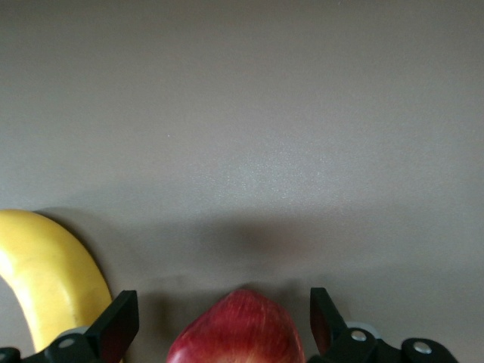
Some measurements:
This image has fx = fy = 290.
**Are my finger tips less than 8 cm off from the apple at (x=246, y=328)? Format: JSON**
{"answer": true}

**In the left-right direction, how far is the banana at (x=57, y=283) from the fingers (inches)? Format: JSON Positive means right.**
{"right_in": -3.7}

